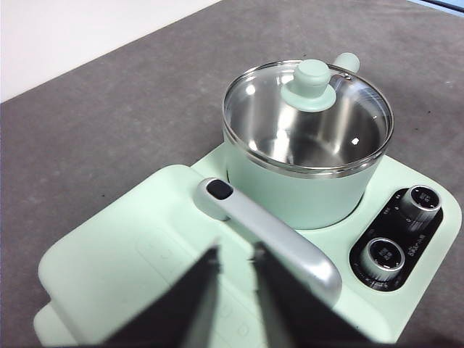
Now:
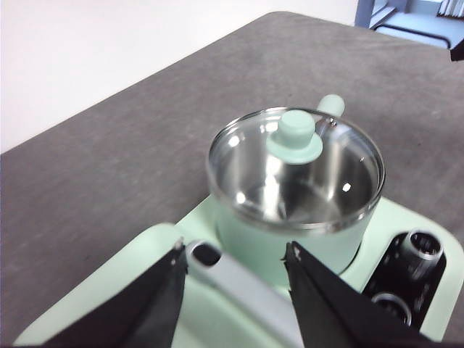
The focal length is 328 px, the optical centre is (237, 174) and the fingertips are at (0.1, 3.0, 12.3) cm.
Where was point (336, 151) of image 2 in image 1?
[348, 106]
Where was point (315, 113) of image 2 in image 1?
[331, 67]
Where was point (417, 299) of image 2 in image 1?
[411, 247]
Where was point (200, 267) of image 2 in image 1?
[213, 200]
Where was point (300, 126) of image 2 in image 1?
[316, 74]
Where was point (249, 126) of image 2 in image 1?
[265, 76]
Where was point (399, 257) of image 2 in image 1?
[398, 209]
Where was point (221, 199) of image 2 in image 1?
[235, 141]
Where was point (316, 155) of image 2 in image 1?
[328, 105]
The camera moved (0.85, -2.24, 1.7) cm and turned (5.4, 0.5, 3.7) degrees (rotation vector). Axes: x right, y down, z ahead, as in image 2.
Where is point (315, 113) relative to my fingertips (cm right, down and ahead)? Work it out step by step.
In image 1: (331, 67)
Lens distortion: small
Corrected for the turn = (331, 67) rotated by (-5.4, -0.5, -3.7) degrees = (320, 95)
Disparity in y = 95 - 113 = -18 px
Pixels from centre = 95 - 174 = -79 px
Depth = (focal length * move down - pixels from centre * move ahead) / disparity = (328 * (-2.24) - (-79) * 1.7) / (-18) = (-734.72 - (-134.3)) / (-18) = -600.42 / (-18) = 33.4 cm
Right of the camera = (x - centre x) * depth / focal length = (315 - 237) * 33.4 / 328 = 7.9 cm
Down from the camera = (y - centre y) * depth / focal length = (113 - 174) * 33.4 / 328 = -6.2 cm
From the fingertips = (right, down, depth) - fingertips = (7.9, -6.2, 33.4) - (0.1, 3.0, 12.3) = (7.8, -9.2, 21.1) cm
If I closed now, would that point be between the fingertips? no
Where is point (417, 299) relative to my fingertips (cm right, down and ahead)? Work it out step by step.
In image 1: (411, 247)
Lens distortion: small
Corrected for the turn = (411, 247) rotated by (-5.4, -0.5, -3.7) degrees = (417, 268)
Disparity in y = 268 - 299 = -31 px
Pixels from centre = 268 - 174 = 94 px
Depth = (focal length * move down - pixels from centre * move ahead) / disparity = (328 * (-2.24) - 94 * 1.7) / (-31) = (-734.72 - 159.8) / (-31) = -894.52 / (-31) = 28.9 cm
Right of the camera ≈ 15.7 cm
Down from the camera ≈ 11.0 cm
From the fingertips = (right, down, depth) - fingertips = (15.7, 11.0, 28.9) - (0.1, 3.0, 12.3) = (15.6, 8.0, 16.6) cm
If I closed now, would that point be between the fingertips? no
